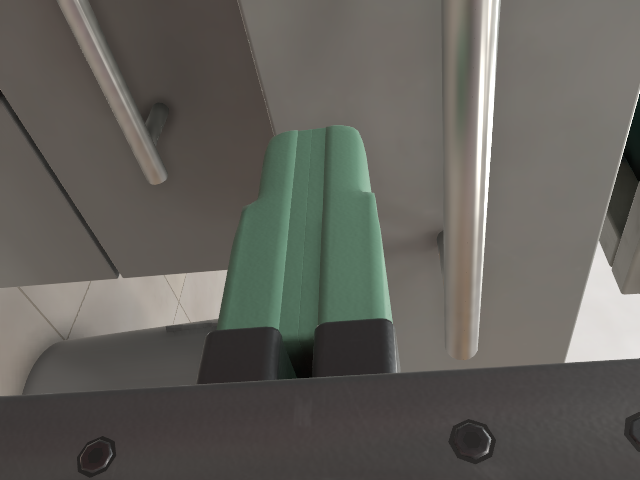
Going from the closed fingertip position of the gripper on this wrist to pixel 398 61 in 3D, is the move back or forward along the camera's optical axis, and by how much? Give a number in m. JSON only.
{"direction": "forward", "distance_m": 0.037}

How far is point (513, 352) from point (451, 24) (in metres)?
0.20

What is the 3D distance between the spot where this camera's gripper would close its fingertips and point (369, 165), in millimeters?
69

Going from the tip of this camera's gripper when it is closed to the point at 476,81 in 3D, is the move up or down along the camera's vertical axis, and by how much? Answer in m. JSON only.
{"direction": "up", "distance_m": 0.024}

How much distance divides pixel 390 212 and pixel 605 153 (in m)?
0.08

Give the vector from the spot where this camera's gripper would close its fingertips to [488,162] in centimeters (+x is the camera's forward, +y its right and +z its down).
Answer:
(1.1, 4.1, -0.9)

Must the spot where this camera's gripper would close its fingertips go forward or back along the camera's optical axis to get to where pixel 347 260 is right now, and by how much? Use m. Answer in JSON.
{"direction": "back", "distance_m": 0.042}

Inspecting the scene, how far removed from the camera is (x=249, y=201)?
375 millimetres

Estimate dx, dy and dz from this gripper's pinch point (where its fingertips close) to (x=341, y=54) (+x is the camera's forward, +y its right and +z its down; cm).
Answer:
(3.6, 0.5, -4.4)

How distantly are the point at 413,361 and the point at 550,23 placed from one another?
180mm

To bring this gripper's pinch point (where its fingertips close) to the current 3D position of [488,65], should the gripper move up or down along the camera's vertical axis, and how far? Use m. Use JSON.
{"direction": "up", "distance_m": 0.027}

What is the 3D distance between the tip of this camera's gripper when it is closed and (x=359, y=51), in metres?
0.06

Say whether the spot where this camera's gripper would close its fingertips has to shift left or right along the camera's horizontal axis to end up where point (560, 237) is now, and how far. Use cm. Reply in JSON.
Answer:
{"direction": "right", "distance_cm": 9.2}

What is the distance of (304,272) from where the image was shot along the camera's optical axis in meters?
0.09

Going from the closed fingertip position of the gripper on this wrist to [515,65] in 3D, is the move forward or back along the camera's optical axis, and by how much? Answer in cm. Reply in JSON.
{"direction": "forward", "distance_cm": 3.6}

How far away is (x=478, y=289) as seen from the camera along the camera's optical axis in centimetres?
17.7

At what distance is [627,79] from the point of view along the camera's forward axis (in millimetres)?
169

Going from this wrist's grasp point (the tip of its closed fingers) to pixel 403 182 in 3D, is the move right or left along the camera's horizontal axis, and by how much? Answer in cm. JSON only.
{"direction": "right", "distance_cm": 2.8}

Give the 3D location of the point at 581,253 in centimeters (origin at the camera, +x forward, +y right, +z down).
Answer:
(22.5, 10.5, 0.5)

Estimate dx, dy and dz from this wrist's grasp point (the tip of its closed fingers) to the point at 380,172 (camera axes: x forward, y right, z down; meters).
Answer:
(0.068, 0.020, -0.013)
